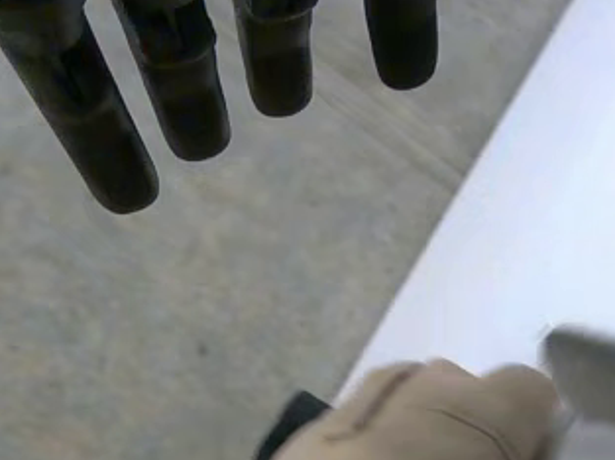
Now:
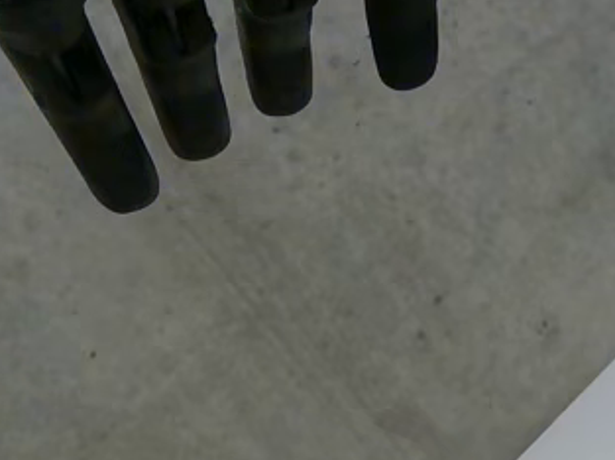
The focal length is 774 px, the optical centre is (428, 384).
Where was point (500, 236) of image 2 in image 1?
out of view
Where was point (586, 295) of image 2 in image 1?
out of view
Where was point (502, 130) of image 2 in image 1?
out of view
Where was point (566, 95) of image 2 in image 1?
out of view
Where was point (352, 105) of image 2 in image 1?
out of view
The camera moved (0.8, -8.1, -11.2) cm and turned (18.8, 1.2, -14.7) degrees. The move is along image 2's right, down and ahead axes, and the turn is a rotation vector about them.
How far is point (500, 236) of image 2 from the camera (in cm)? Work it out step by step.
Match in image 1: out of view, so can't triangulate
Depth by eye ≈ 77.5 cm
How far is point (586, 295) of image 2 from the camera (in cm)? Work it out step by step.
Match in image 1: out of view, so can't triangulate
Depth by eye ≈ 80.7 cm
